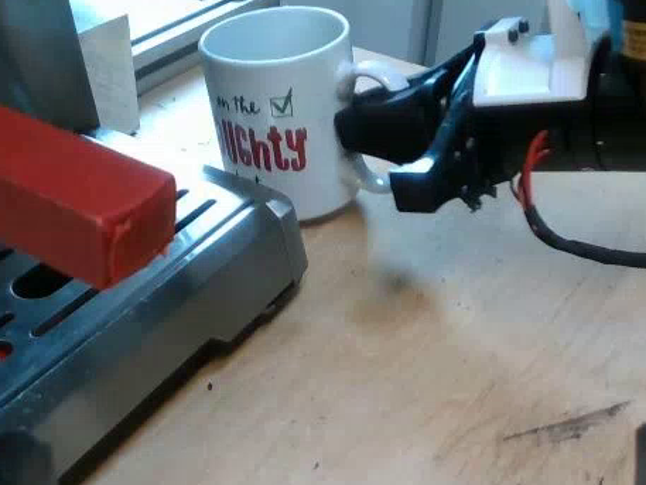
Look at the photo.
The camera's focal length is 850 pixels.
The camera sees the mug located at 282,108 at a depth of 44 cm.
The camera sees the pale wooden table located at 436,406 at a depth of 38 cm.
The camera sees the spot at 95,351 at a depth of 32 cm.
The camera sees the spot at 62,265 at a depth of 15 cm.
The camera sees the spot at 395,481 at a depth of 34 cm.
The camera sees the spot at 236,368 at a depth of 39 cm.
